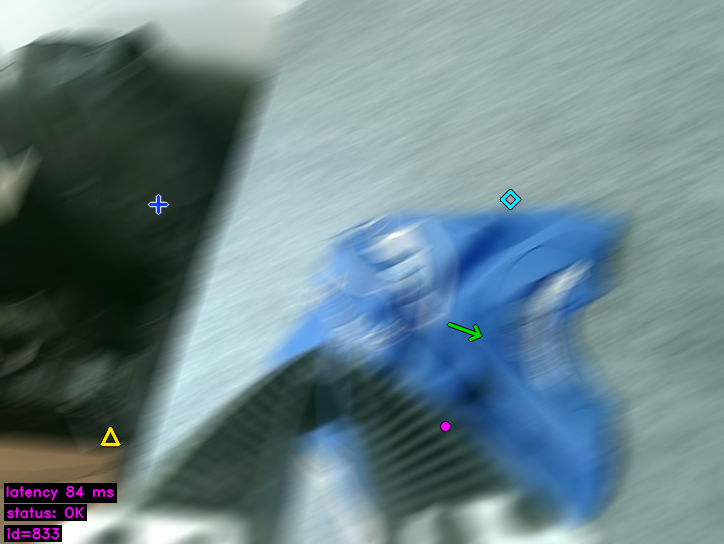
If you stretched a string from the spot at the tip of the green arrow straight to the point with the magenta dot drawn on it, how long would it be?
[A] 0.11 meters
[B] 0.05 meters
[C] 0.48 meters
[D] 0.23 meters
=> [D] 0.23 meters
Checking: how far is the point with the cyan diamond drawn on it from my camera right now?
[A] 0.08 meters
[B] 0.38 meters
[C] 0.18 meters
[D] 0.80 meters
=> [B] 0.38 meters
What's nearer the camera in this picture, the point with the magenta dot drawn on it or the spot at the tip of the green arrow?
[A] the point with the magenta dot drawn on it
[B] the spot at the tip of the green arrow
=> [A] the point with the magenta dot drawn on it
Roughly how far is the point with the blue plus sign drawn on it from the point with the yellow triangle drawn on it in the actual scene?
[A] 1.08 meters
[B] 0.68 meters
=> [A] 1.08 meters
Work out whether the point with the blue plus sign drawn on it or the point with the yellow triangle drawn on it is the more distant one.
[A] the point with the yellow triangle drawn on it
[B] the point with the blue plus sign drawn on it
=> [A] the point with the yellow triangle drawn on it
